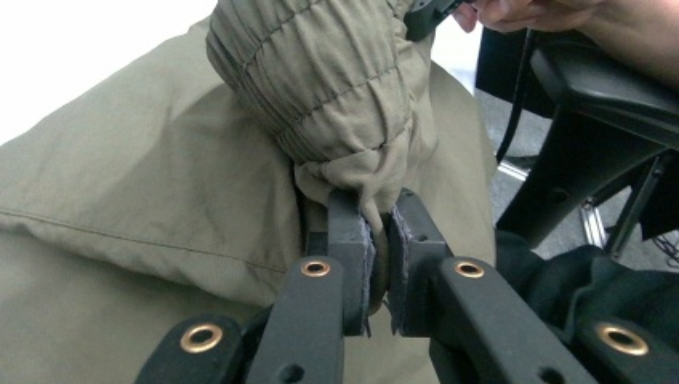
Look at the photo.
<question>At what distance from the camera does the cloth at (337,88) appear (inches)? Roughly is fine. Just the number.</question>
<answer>4</answer>
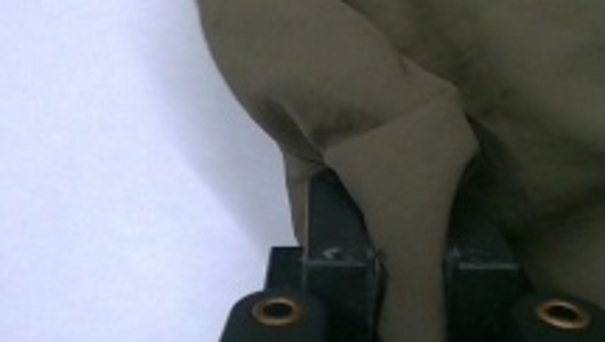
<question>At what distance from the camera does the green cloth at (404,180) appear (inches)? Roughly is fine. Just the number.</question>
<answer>3</answer>
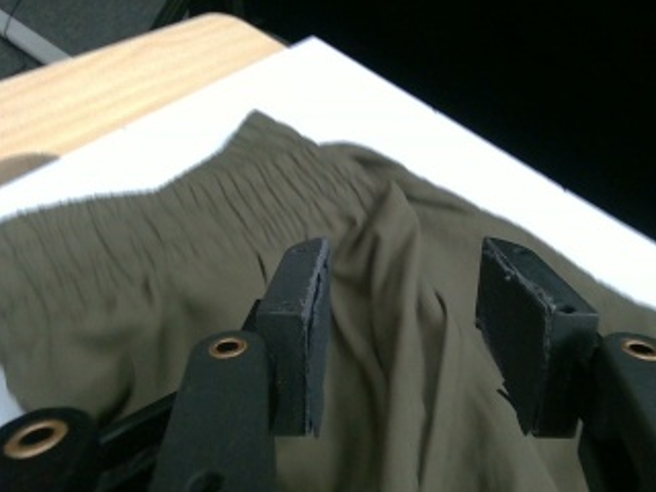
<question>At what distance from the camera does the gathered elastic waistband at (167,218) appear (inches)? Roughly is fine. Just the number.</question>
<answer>9</answer>
